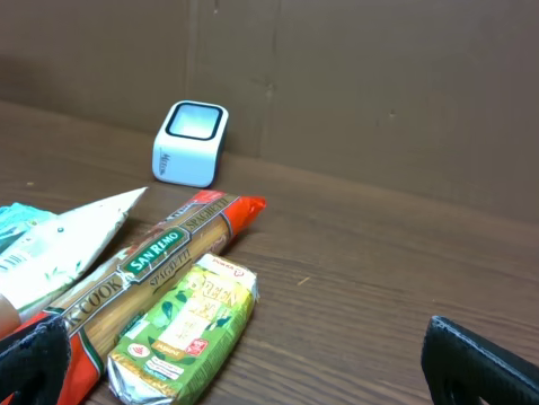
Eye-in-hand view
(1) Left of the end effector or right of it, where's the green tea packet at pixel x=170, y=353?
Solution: Left.
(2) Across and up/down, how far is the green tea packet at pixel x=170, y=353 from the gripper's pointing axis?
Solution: Move the gripper 0.050 meters left and 0.125 meters down.
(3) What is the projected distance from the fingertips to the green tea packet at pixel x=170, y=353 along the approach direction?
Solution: Estimated 0.110 meters.
